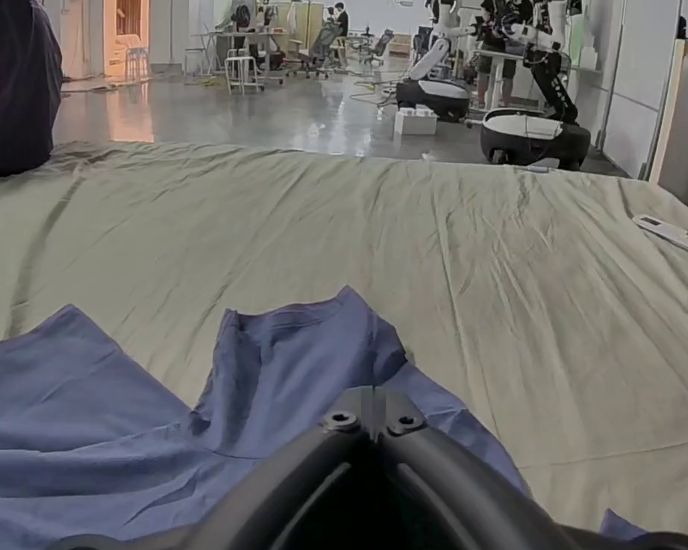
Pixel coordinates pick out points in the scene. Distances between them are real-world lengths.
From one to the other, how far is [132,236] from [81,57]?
7.92m

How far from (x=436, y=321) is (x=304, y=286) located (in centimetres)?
15.1

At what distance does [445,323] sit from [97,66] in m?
8.10

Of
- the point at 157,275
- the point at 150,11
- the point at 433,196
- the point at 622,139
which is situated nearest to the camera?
the point at 157,275

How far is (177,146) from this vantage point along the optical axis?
966 mm

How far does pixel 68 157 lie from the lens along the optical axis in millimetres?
873

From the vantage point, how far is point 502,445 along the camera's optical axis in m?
0.30

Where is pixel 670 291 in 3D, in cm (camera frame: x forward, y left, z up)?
(46.2, -43.7, -3.8)

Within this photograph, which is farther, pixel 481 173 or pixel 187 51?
pixel 187 51

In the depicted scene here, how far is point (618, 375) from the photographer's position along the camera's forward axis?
1.149ft

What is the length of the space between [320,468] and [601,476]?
294mm

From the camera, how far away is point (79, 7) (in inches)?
217.46

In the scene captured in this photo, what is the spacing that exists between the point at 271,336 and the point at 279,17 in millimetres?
6736

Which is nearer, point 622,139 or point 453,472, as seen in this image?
point 453,472

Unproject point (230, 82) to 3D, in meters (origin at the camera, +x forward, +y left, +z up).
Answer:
(4.858, 1.471, 2.380)

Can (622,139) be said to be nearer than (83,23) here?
Yes

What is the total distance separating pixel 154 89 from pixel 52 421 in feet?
19.87

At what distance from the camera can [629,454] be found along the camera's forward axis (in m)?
0.28

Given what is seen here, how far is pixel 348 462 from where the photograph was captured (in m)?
0.09

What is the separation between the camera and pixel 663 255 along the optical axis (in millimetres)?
542

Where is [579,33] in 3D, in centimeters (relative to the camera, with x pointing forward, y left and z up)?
(270.1, -192.2, 192.2)

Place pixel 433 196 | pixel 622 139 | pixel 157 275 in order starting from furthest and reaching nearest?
pixel 622 139, pixel 433 196, pixel 157 275

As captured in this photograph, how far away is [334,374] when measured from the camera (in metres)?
0.36
